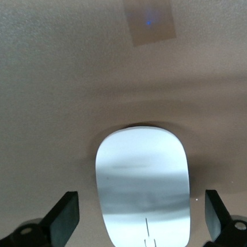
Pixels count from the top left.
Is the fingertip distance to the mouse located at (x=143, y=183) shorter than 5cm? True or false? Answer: true
